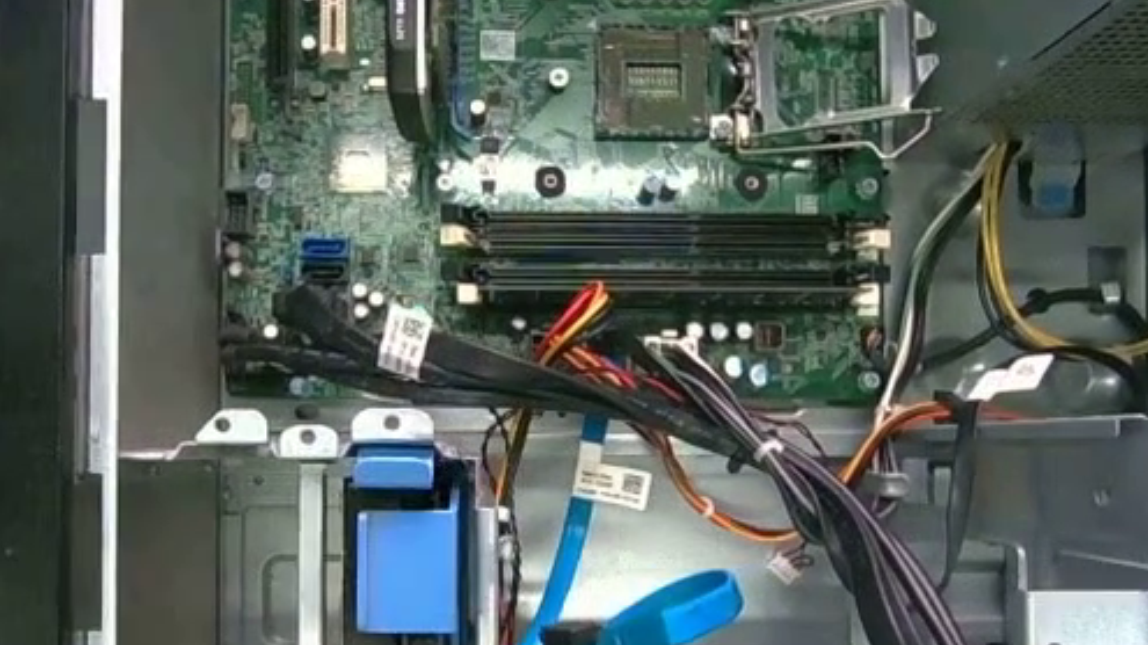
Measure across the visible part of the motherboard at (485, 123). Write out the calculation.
Actual span ≈ 23.7 cm
Edge pixels: (227, 115), (885, 136)
Span in the image = sqrt((885 - 227)^2 + (136 - 115)^2) = 658 px
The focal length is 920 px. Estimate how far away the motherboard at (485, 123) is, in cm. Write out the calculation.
Depth = focal length * actual span / span in the image = 920 * 23.7 / 658 = 33.1 cm
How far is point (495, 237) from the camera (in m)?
0.33
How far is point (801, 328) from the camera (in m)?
0.34
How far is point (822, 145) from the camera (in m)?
0.33
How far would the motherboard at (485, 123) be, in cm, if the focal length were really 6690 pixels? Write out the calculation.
Depth = focal length * actual span / span in the image = 6690 * 23.7 / 658 = 241.0 cm
